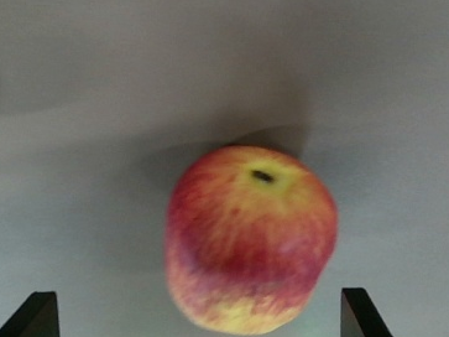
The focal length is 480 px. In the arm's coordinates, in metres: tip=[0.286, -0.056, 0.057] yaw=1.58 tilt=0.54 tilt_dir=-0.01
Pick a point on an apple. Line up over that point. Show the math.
Apple: pixel (251, 219)
Where the gripper would land: (203, 281)
Error right in the image ≈ 0.017 m
Error up in the image ≈ 0.020 m
Image right, in the arm's axes = (cos(yaw), sin(yaw)) = (cos(1.58), sin(1.58)) = (-0.009, 1.000)
Image up, in the arm's axes = (-sin(yaw), cos(yaw)) = (-1.000, -0.009)
Move = error right * image right + error up * image up = 0.017 * (-0.009, 1.000) + 0.020 * (-1.000, -0.009) = (-0.020, 0.017) m
New position = tip + move = (0.286, -0.056) + (-0.020, 0.017) = (0.266, -0.039) m
Distance to move = sqrt((-0.020)^2 + 0.017^2) = 0.026 m
Lined up to begin with (within 0.02 m)? 0.026 >= 0.02, so no
